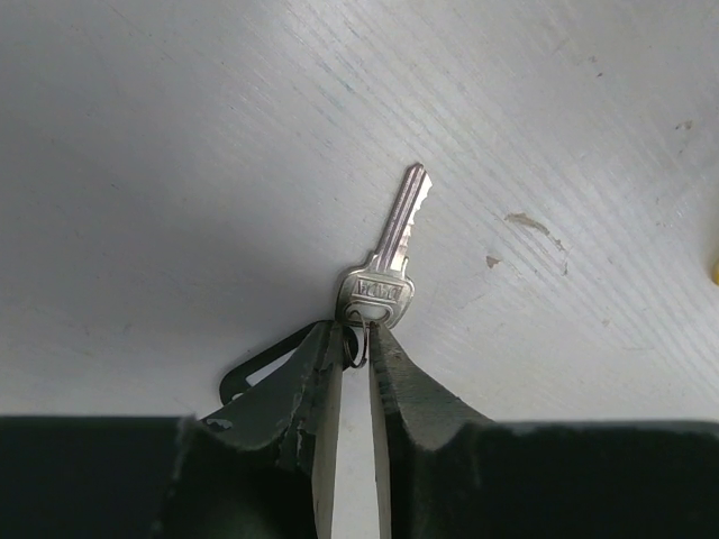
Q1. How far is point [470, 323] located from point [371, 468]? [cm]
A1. Straight line: 7.4 cm.

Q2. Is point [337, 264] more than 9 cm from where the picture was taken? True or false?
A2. true

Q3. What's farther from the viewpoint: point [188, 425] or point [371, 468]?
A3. I'd go with point [371, 468].

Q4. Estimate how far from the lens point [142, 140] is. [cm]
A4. It's roughly 11.7 cm from the lens.

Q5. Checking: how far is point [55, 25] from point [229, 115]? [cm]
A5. The distance is about 3.9 cm.

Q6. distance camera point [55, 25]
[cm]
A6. Somewhere near 10.3 cm.

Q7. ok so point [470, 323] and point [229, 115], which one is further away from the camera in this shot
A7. Point [470, 323] is the more distant one.

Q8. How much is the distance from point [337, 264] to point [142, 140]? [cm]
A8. Looks like 6.1 cm.

